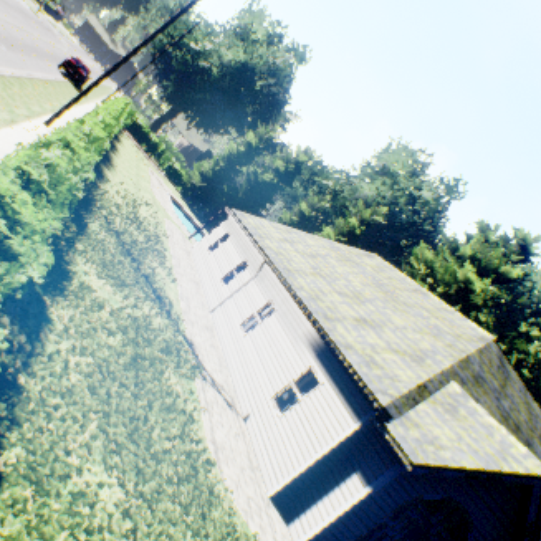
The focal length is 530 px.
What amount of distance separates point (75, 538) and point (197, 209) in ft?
174

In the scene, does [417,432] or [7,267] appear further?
[417,432]

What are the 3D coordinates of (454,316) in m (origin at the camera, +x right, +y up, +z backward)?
(6.91, -1.65, -21.02)

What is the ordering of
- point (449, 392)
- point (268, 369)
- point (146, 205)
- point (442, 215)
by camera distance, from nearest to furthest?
point (449, 392) → point (268, 369) → point (146, 205) → point (442, 215)

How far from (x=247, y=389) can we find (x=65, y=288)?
318 inches

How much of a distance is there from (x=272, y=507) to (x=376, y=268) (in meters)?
14.7

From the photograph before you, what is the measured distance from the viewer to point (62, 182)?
8225mm

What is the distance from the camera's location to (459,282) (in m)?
53.1

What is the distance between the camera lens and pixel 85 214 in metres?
15.7

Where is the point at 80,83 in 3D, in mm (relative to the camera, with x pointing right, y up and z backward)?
(-14071, 13863, -37012)

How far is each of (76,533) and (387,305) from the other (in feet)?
51.6

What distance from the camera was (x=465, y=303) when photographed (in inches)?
2021

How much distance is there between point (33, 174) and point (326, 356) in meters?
10.4

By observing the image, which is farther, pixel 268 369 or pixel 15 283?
pixel 268 369

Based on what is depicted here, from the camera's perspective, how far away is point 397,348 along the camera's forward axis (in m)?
16.3

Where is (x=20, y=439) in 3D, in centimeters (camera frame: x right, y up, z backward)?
(-292, -195, -616)

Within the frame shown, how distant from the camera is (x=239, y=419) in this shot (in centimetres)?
1541

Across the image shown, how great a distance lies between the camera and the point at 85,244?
13.4 metres

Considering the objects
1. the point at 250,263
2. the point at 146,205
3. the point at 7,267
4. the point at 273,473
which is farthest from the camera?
the point at 146,205

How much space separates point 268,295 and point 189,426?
977 cm

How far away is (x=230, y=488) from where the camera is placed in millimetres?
11250

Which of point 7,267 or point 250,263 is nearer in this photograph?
point 7,267

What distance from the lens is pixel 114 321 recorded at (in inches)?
460
